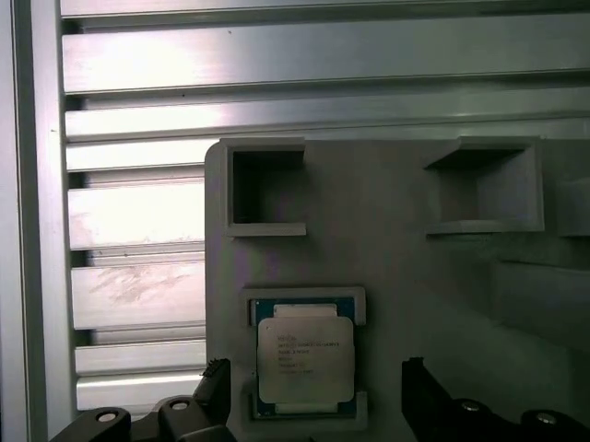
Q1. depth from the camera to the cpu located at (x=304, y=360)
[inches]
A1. 6.4 inches

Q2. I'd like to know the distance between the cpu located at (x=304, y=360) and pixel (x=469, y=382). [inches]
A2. 3.4 inches

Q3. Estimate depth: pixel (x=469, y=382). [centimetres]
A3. 17.8 centimetres

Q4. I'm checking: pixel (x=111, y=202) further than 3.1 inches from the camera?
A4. yes

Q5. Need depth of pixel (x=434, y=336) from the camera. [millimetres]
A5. 179 millimetres

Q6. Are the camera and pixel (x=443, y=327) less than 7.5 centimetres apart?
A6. no

